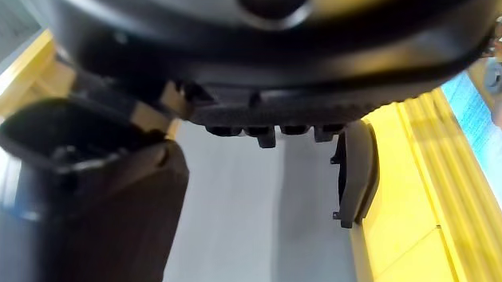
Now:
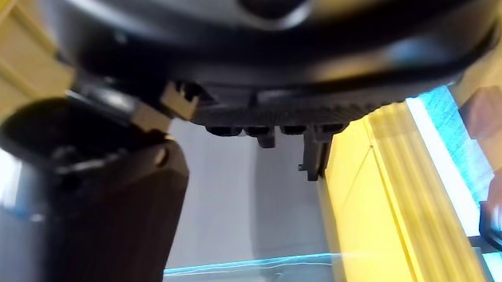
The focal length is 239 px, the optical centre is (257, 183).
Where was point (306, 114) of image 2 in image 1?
on the gripper
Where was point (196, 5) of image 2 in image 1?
moved
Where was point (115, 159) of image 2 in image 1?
on the gripper
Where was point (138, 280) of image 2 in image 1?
on the gripper
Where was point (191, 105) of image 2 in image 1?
on the gripper
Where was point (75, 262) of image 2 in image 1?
on the gripper
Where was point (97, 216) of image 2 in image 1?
on the gripper
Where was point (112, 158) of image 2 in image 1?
on the gripper
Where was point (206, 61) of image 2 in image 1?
on the gripper
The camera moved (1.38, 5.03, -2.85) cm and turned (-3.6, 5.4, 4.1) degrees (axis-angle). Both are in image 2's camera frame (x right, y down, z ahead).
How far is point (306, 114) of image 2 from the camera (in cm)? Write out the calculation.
In image 1: it moves with the camera, so can't triangulate
Depth ≈ 6.8 cm
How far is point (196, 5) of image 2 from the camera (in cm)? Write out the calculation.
In image 1: it moved, so can't triangulate
Depth ≈ 4.3 cm
